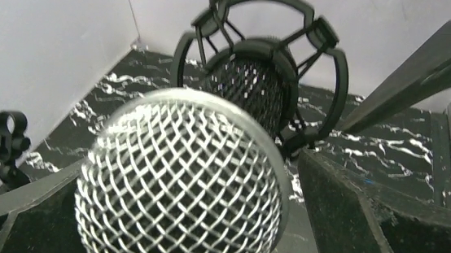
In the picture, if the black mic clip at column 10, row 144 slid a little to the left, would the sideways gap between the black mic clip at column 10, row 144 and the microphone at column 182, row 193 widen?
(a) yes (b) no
a
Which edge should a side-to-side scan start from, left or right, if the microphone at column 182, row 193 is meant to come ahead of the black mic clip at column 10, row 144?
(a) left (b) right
b
